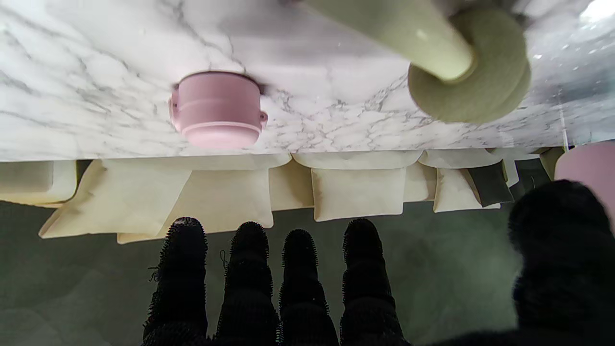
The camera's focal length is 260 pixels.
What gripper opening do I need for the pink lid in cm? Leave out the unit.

7.0

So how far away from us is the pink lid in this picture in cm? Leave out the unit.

18.7

